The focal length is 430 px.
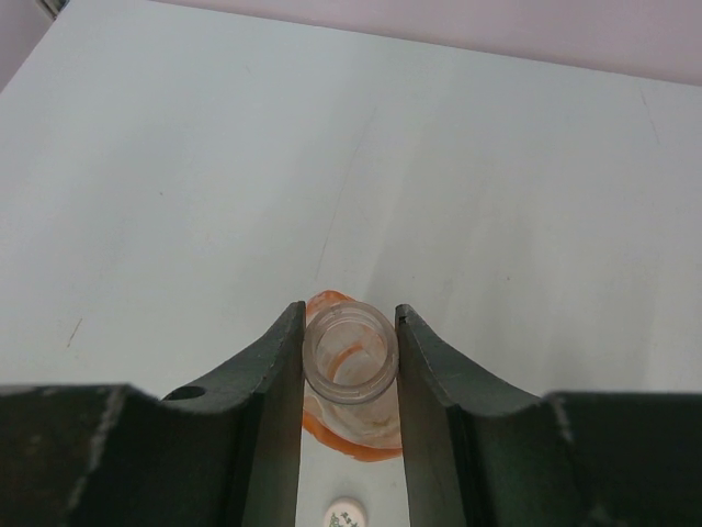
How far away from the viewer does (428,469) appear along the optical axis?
0.082 metres

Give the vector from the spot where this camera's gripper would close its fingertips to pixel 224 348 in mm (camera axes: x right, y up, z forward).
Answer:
(-106, -50, 199)

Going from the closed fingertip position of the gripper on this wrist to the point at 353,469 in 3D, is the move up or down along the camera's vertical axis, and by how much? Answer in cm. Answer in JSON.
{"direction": "down", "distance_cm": 12.8}

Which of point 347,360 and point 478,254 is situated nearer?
point 347,360

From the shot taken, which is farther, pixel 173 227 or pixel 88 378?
pixel 173 227

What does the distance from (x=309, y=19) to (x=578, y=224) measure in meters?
0.365

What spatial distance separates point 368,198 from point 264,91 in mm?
174

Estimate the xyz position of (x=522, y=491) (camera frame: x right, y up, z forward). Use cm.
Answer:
(1.8, -2.4, 4.5)

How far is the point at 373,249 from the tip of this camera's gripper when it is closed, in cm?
22.2

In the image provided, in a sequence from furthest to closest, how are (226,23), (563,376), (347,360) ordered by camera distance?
(226,23) → (563,376) → (347,360)

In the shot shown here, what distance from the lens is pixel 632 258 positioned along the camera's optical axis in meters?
0.345

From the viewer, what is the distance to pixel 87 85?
481 mm

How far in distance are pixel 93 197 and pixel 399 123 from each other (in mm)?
310

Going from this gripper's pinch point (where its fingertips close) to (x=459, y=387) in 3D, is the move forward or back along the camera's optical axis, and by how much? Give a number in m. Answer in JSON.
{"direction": "back", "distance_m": 0.070}

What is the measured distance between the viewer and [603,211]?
363 mm

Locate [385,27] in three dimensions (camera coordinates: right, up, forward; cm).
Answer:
(3.2, 26.0, 46.5)

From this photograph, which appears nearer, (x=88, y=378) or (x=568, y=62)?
(x=88, y=378)

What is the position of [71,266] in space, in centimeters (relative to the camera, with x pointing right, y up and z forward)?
(-26.3, 0.0, 39.3)

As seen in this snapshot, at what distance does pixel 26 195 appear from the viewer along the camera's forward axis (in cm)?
43.0

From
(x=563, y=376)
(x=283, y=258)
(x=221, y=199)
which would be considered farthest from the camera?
(x=221, y=199)

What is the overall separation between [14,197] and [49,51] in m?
0.205

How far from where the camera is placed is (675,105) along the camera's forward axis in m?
0.397

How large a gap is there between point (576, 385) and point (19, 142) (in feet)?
1.934

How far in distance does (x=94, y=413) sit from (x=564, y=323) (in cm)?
35.0

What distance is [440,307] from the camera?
13.55 inches

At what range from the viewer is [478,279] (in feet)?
1.149

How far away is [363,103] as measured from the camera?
0.431 metres
